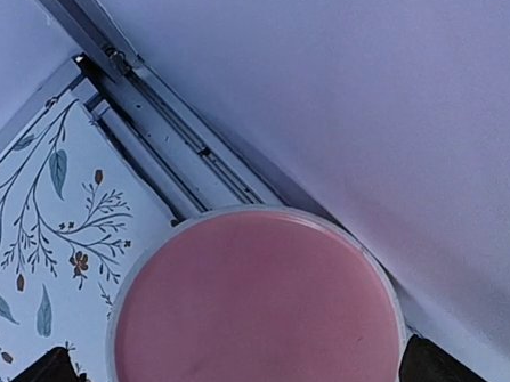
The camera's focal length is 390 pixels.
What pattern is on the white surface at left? Leafy branches with small flowers
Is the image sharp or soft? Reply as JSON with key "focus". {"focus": "soft"}
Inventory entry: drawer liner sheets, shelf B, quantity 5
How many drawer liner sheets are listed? 5 sheets
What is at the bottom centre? It is a round pink object with a pale rim, like a bowl or plate.
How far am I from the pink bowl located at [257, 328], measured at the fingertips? Estimated at 0.055 metres.
